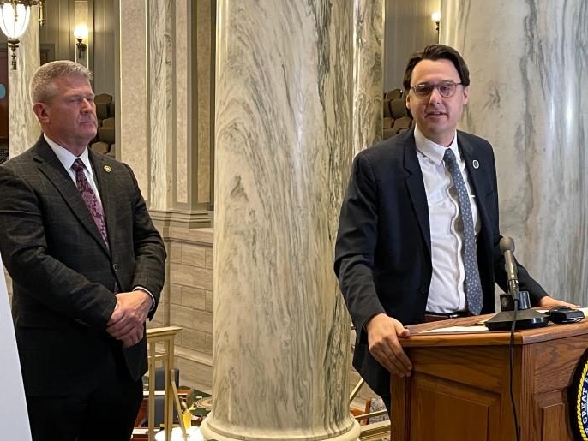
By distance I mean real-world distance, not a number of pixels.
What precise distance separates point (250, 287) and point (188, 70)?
763cm

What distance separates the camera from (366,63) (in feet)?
29.4

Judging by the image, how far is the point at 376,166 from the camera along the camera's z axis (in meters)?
2.81

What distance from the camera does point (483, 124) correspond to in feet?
11.4

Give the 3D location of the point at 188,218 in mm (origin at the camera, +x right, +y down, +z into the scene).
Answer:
(-1375, -22, 11674)

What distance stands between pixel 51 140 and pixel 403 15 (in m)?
11.2

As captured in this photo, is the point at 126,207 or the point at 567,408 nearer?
the point at 567,408

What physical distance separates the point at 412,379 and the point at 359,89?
22.6 feet

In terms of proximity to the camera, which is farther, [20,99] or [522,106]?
[20,99]

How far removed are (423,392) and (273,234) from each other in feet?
7.13

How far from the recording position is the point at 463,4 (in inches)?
139

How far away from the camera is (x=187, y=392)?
9.37 meters

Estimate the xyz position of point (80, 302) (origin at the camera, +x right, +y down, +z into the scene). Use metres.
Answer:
(-0.68, 0.26, 2.84)

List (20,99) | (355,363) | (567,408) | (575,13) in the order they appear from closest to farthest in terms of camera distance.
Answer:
(567,408), (355,363), (575,13), (20,99)

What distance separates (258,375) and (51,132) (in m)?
1.92

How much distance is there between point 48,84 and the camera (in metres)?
3.02

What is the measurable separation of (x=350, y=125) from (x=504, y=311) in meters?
2.59

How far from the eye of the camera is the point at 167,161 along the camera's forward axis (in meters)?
12.0

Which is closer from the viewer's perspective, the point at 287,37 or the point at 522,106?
the point at 522,106

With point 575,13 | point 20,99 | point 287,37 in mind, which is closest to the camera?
point 575,13

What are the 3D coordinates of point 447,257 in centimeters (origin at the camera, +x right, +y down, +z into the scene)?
(48, 12, 280)

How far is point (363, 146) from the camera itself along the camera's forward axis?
8971 millimetres

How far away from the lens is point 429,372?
2.34m
